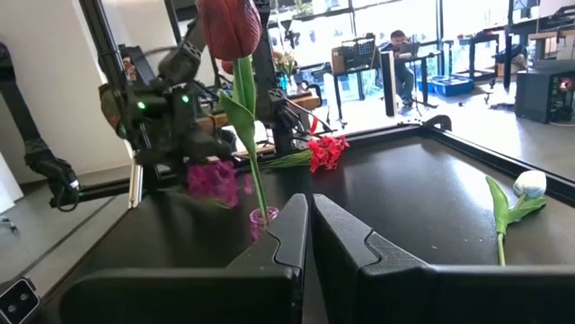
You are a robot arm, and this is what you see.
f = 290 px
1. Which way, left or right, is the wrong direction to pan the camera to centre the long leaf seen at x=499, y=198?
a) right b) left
b
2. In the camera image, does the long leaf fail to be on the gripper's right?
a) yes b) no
b
